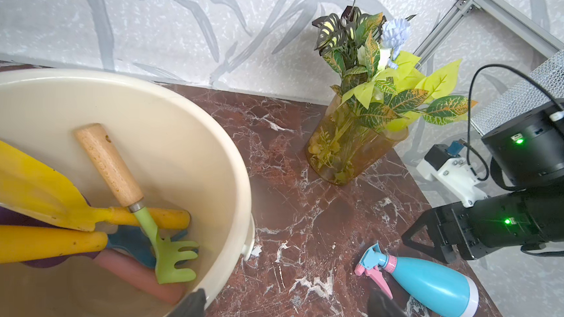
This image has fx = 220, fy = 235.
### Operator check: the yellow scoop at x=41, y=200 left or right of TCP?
left

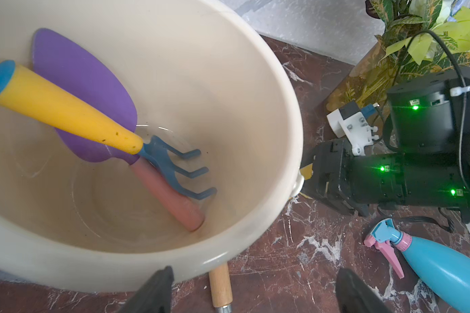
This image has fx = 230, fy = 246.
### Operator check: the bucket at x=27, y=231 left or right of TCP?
left

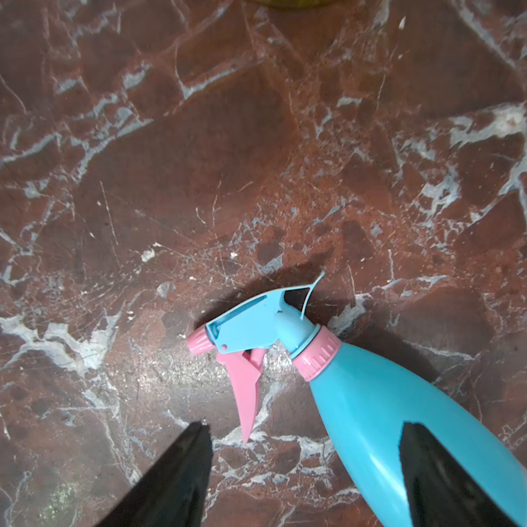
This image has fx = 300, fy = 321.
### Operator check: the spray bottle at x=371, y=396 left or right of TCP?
right

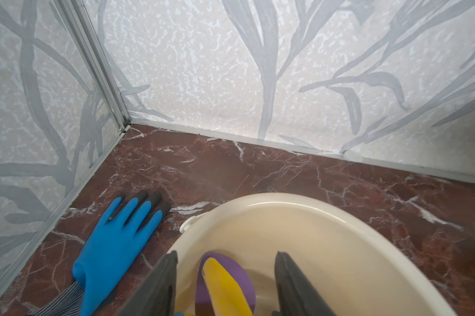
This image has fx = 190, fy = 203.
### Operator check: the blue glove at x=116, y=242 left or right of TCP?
left

